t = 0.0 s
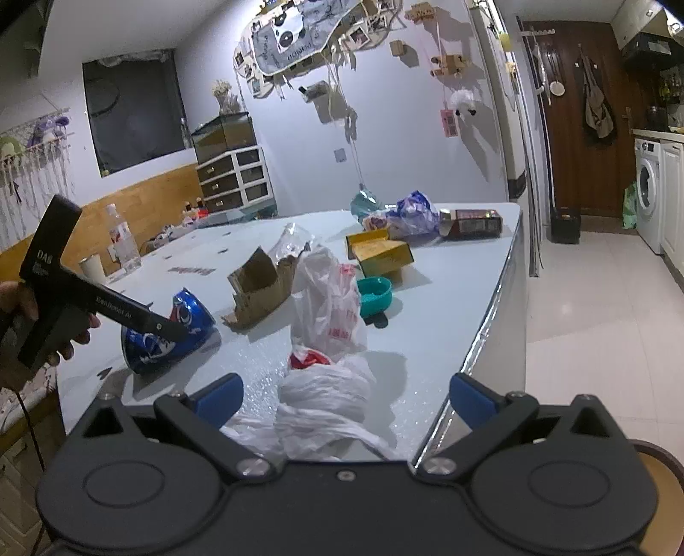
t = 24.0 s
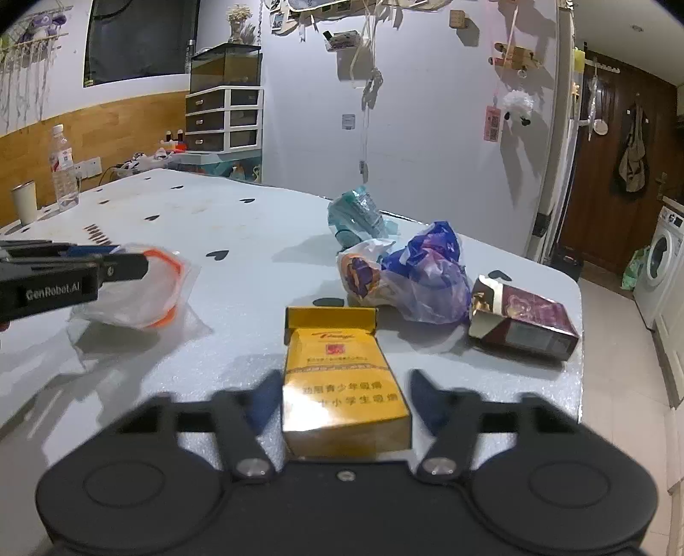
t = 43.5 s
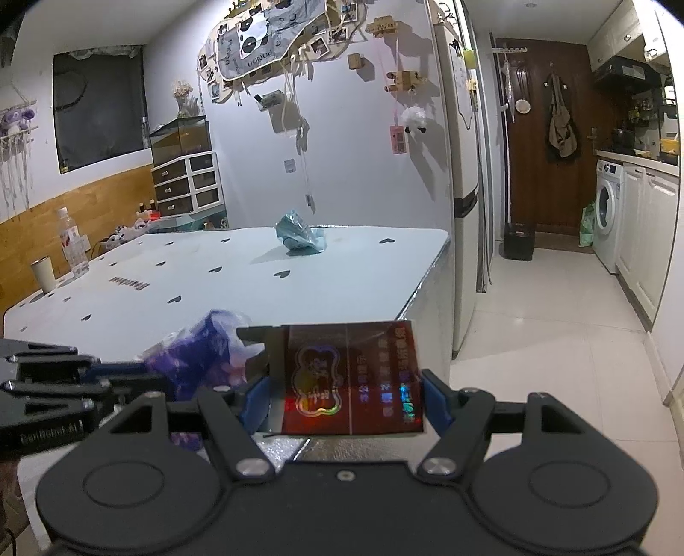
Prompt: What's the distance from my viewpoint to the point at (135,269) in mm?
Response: 671

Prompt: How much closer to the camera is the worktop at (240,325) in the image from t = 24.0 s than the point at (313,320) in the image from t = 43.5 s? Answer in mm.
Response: 108

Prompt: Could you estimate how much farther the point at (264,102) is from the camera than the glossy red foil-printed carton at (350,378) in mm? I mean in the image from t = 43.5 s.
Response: 1004

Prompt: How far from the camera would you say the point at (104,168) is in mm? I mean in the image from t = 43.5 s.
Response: 1324

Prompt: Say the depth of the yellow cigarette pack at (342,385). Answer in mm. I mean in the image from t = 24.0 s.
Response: 126

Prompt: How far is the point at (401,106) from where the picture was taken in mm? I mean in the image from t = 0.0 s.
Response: 1031

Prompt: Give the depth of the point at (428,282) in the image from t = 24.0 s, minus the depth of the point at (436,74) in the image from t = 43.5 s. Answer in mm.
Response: -626

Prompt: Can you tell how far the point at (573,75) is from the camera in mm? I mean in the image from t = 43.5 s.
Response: 1844

